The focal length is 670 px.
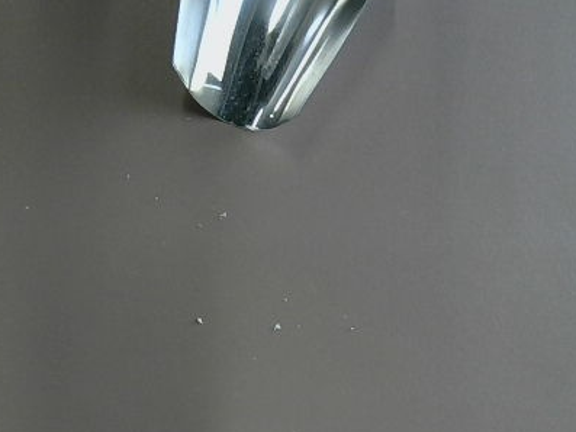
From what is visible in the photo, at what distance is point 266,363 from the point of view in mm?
341

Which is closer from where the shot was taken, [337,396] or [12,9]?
[337,396]

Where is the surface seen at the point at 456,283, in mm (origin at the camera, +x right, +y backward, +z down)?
(87, -342, 35)

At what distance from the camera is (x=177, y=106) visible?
13.94 inches

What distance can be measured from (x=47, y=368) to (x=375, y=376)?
0.167 m

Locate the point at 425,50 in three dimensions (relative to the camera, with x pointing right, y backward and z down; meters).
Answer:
(0.072, -0.352, -0.087)

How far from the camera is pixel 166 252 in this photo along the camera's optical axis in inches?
13.69

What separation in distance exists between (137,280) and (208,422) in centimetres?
8.1

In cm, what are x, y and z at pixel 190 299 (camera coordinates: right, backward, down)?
(-5.0, -34.5, 4.3)

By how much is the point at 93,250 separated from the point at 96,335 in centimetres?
4.4

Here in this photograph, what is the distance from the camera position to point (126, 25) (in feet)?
1.177

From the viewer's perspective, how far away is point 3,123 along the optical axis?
356 millimetres

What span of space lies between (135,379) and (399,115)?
19.2 centimetres

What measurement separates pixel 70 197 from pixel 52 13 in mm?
99

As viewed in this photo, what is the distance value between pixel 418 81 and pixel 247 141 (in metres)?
0.095

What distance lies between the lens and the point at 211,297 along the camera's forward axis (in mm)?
345

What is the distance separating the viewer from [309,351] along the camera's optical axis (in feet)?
1.119

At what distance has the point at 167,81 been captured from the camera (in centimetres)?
35.5

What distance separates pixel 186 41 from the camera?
13.07 inches
